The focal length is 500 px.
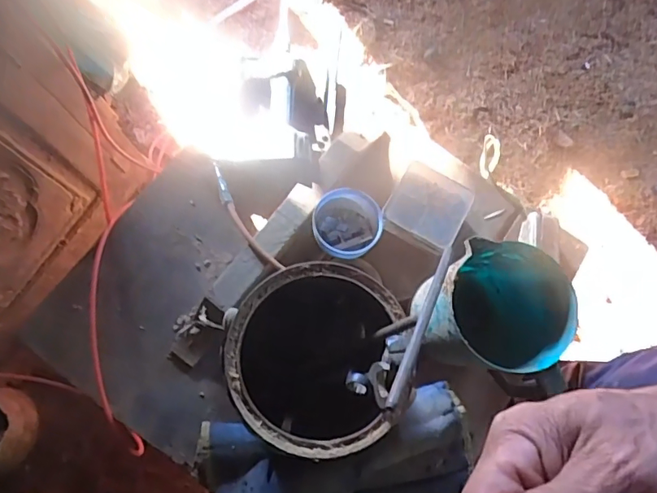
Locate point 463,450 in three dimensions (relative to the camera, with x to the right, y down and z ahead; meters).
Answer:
(0.172, 0.260, 0.636)

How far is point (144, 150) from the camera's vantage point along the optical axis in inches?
48.38

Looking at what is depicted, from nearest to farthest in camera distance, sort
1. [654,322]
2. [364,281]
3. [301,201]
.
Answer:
[364,281]
[301,201]
[654,322]

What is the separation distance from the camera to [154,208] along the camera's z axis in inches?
30.51

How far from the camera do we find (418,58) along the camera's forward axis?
1388mm

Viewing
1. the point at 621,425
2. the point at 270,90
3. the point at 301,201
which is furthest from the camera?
the point at 270,90

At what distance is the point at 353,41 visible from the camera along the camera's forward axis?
137.5 centimetres

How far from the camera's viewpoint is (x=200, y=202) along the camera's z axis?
77.1cm

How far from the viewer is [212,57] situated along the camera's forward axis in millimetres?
1339

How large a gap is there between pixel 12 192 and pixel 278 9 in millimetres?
991

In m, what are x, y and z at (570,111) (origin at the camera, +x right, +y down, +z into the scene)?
(0.617, -0.345, 1.271)

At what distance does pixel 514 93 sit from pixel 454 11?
1.071 feet

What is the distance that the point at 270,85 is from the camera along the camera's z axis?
31.57 inches

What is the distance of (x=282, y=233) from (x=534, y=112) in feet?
2.916

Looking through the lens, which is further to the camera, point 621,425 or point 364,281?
point 364,281

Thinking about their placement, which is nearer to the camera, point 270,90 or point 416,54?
point 270,90

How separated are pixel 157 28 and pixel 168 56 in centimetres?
7.7

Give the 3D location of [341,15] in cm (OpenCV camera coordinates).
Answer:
(3.9, -67.4, 145.1)

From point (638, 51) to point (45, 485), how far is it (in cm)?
170.3

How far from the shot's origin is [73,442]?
39.50 inches

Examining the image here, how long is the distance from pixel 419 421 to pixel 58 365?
18.96 inches

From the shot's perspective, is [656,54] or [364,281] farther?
[656,54]

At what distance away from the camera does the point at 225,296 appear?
66.1 cm
